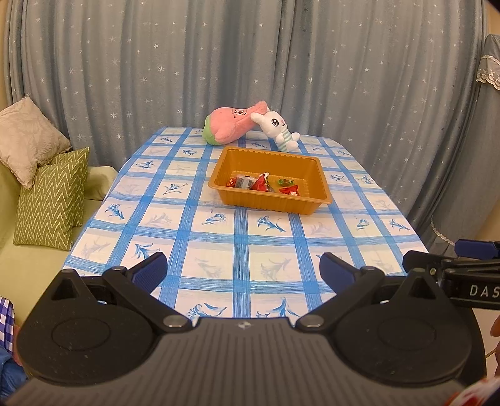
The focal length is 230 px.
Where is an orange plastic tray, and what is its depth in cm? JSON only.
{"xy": [235, 161], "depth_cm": 65.8}
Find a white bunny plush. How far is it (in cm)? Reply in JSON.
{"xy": [271, 123], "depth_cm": 74.6}
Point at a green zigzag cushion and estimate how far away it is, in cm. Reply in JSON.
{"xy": [78, 158], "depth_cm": 85.1}
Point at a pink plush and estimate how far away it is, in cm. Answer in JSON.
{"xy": [226, 124], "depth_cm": 75.4}
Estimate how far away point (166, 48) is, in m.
0.801
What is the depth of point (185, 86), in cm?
91.1
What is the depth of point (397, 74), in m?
0.878
